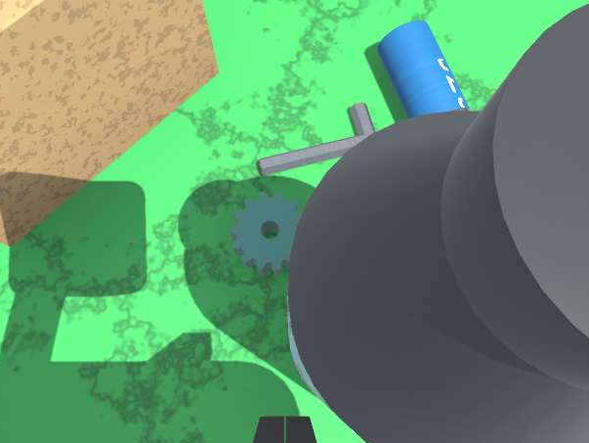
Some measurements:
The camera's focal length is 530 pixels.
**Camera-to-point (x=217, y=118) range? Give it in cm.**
20.7

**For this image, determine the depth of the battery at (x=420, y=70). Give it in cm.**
19.0

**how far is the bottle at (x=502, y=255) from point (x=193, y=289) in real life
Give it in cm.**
16.1

